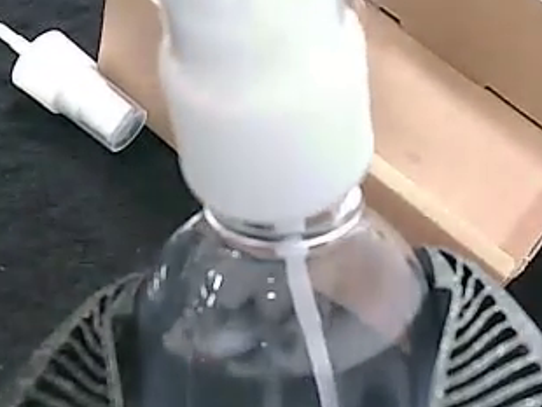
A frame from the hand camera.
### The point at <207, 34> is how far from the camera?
7.8 cm

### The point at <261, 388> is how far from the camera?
10.3 cm

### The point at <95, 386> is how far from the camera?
10.3 cm

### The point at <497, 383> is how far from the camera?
9.6 cm

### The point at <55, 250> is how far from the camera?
23.5 cm

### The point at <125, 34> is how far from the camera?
25.2 cm

